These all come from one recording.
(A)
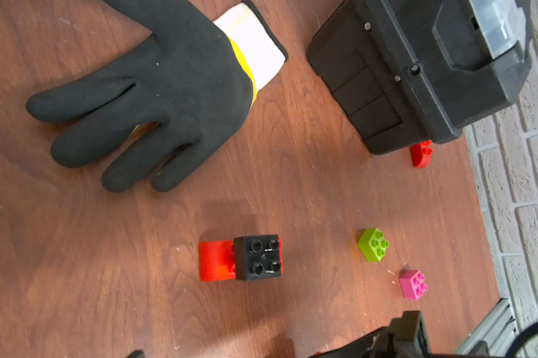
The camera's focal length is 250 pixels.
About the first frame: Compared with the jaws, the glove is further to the left in the image.
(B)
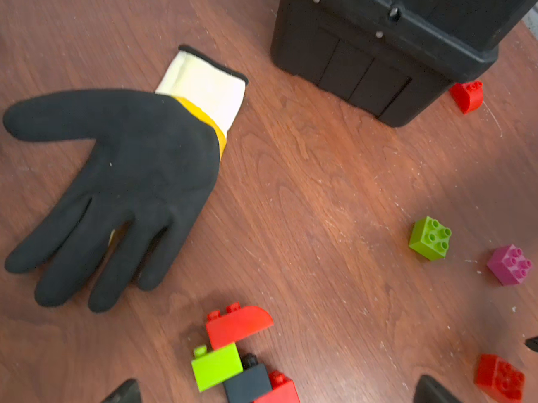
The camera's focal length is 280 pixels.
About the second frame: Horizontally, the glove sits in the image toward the left.
